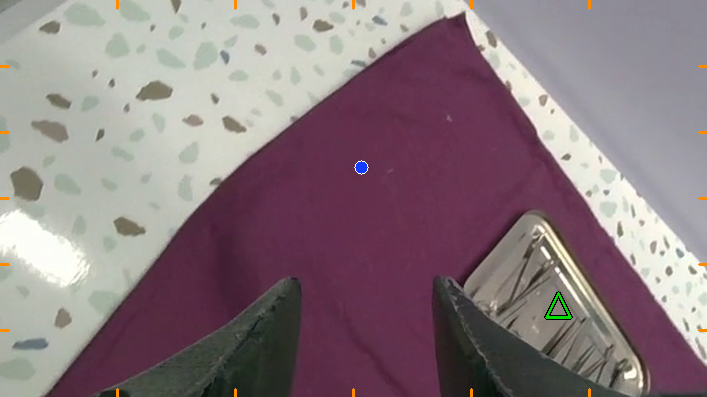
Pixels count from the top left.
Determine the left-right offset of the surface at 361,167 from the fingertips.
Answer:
Left: 2.0 centimeters.
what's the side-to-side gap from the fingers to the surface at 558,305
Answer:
Right: 17.4 centimeters.
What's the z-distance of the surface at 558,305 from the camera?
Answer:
53.7 centimeters.
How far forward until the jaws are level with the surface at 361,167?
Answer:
23.8 centimeters.
